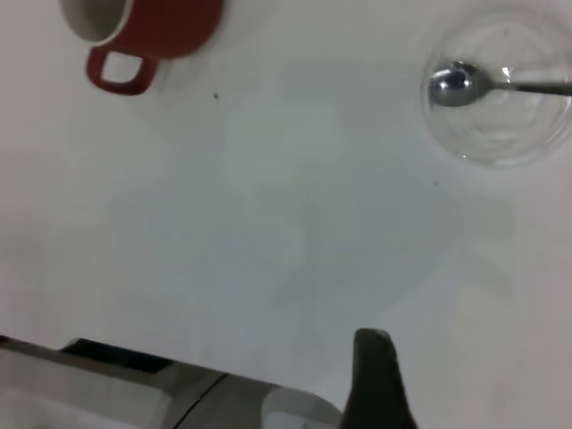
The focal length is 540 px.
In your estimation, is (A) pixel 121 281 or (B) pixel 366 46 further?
(A) pixel 121 281

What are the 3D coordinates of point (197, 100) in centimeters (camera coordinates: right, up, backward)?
(-6.7, 9.6, -44.0)

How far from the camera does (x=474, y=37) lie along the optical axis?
1.042ft

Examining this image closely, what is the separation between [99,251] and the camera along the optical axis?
1.815 ft

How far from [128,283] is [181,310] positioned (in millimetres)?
72

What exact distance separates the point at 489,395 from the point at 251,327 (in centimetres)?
19.2

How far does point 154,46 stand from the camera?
37.1cm

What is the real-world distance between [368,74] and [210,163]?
154 millimetres

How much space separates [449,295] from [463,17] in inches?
6.74

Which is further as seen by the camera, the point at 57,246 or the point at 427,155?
the point at 57,246

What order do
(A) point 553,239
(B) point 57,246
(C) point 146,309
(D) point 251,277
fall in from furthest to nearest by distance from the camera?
(B) point 57,246, (C) point 146,309, (D) point 251,277, (A) point 553,239

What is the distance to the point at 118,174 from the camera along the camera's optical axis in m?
0.513

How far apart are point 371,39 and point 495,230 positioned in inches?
5.63

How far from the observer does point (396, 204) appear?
364 mm

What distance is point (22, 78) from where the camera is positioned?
563mm

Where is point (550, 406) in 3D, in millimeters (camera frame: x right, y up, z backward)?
(164, -114, -335)

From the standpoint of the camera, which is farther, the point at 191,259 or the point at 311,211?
the point at 191,259

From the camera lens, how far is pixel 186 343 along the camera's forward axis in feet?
1.678

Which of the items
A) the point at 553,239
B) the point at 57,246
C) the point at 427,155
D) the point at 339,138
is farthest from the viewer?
the point at 57,246

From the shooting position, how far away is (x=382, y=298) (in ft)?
1.262

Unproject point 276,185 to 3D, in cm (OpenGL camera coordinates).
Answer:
(-0.4, 2.6, -41.4)

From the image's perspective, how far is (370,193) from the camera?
1.222 feet

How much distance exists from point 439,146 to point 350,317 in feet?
0.466
